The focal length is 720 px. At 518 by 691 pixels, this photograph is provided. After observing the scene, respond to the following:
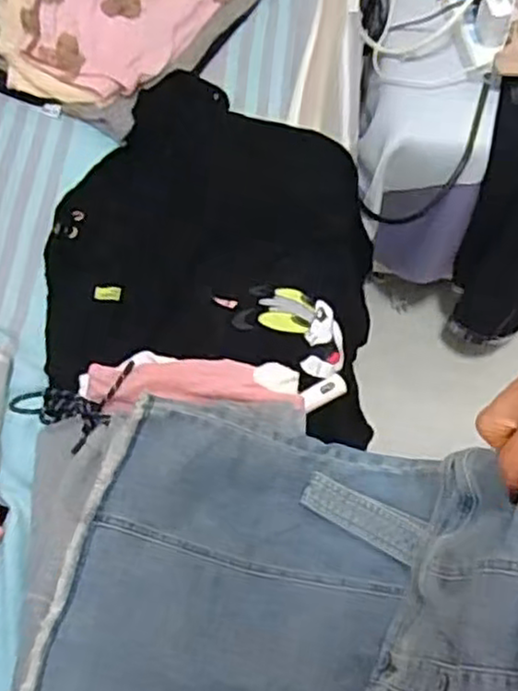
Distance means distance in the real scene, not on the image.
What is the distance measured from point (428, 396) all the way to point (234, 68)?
2.288 feet

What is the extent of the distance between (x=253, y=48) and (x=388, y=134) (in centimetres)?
23.9

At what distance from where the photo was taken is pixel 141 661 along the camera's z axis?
0.600 meters

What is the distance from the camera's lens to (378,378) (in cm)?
137.0

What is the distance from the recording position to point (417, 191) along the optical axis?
1125mm

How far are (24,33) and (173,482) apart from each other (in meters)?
0.674

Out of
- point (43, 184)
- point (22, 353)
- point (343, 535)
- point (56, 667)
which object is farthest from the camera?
point (43, 184)

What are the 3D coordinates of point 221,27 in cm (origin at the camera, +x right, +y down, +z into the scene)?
(-5.3, -44.8, 103.8)

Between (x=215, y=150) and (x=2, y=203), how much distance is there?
0.921 ft

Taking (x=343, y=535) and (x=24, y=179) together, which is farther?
(x=24, y=179)

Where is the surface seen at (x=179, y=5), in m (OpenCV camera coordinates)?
(-0.111, -0.472, 1.028)

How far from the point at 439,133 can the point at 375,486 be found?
631 millimetres

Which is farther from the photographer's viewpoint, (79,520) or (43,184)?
(43,184)

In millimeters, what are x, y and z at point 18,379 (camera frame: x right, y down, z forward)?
(-265, 39, 790)

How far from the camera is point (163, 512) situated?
64.0 cm

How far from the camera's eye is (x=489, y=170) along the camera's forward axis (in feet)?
3.609

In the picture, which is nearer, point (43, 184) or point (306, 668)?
point (306, 668)

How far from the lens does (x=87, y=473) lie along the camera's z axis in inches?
25.84

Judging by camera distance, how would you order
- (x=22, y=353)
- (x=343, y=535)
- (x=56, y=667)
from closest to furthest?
(x=56, y=667) < (x=343, y=535) < (x=22, y=353)

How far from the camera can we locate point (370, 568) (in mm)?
640

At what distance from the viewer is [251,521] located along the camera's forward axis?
26.13 inches

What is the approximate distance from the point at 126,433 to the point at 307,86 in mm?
672

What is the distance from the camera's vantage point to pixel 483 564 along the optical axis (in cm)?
47.9
